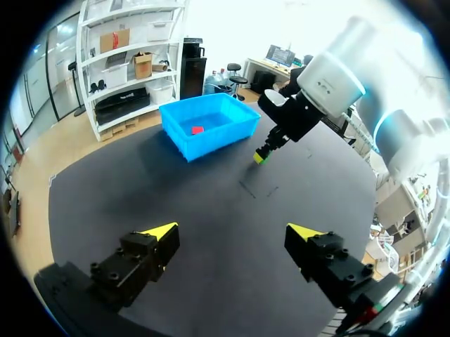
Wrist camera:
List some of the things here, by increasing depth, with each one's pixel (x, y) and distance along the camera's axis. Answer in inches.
1. red block: [195, 130], 13.5 in
2. blue plastic bin: [226, 120], 17.9 in
3. cardboard box: [143, 60], 36.3 in
4. black case: [114, 107], 45.2 in
5. white plastic storage box: [160, 90], 55.1 in
6. white metal shelf: [150, 107], 57.7 in
7. black cabinet: [193, 69], 61.2 in
8. water bottle: [219, 78], 76.0 in
9. white desk: [282, 73], 76.6 in
10. water bottle: [208, 88], 76.7 in
11. black stool: [233, 69], 77.5 in
12. water bottle: [221, 79], 77.5 in
13. water bottle: [224, 74], 80.0 in
14. black case: [262, 80], 96.0 in

